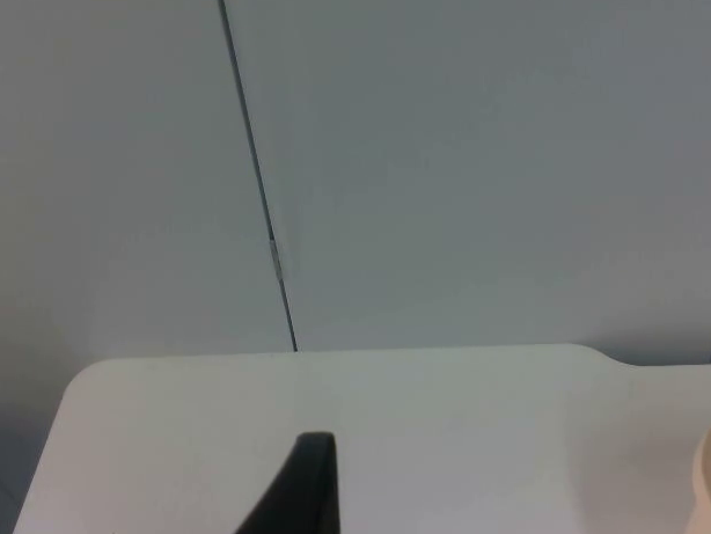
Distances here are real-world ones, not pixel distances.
Straight-line distance, pixel x=284, y=112 to pixel x=148, y=143: 0.101 m.
In this image, the depth of pixel x=284, y=112 is roughly 0.489 m.
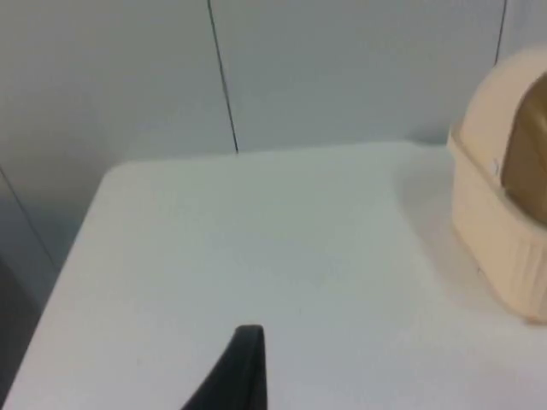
Straight-line distance, pixel x=112, y=369 to pixel x=223, y=74: 0.452 m.
In this image, the depth of pixel x=105, y=142 is roughly 0.849 m.
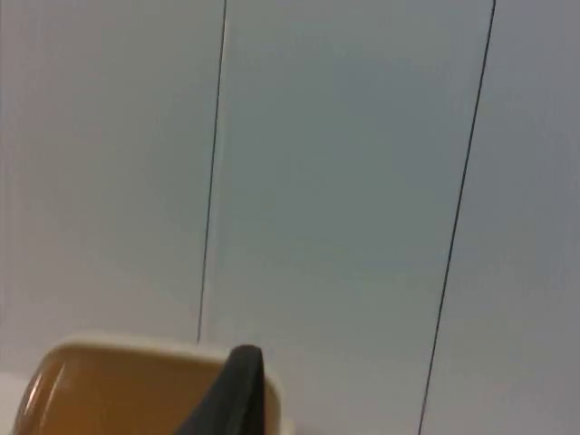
Straight-line distance, pixel x=435, y=412 to pixel x=60, y=311: 0.551 m.
In this image, the depth of pixel x=198, y=285 is roughly 0.764 m.
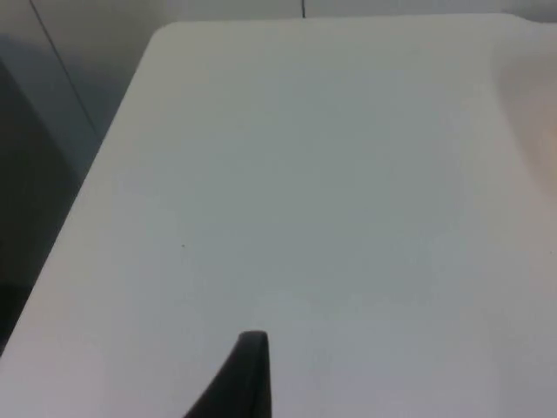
Straight-line distance, pixel x=15, y=235 to pixel x=526, y=397: 1.156 m.
In this image, the depth of pixel x=473, y=233 is roughly 0.450 m.
